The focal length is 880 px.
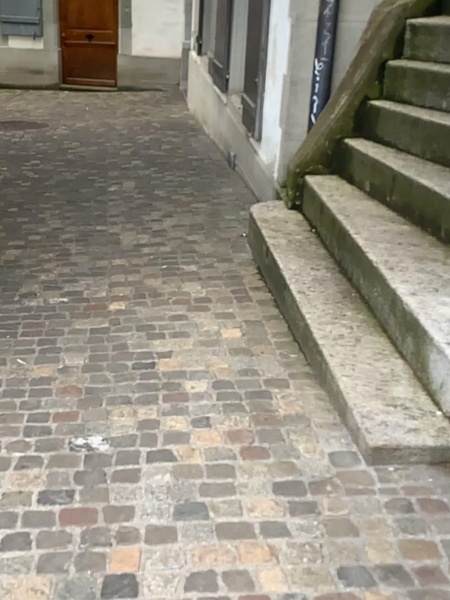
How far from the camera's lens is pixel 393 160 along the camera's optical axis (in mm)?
4462

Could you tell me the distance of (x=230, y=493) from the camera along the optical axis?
8.39ft

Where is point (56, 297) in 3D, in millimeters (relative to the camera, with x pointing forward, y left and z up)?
(4159, 805, 13)

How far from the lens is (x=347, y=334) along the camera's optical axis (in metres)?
3.40

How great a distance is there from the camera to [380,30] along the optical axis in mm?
4802

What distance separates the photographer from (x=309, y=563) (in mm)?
2245

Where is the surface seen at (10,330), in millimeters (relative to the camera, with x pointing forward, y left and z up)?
(3753, 926, -132)

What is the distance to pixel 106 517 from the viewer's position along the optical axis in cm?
244

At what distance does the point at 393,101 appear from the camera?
474cm

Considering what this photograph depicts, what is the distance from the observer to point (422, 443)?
107 inches

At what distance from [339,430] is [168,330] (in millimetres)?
1080

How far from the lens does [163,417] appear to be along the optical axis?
118 inches

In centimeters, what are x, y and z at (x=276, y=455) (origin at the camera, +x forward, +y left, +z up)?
(276, -16, -48)
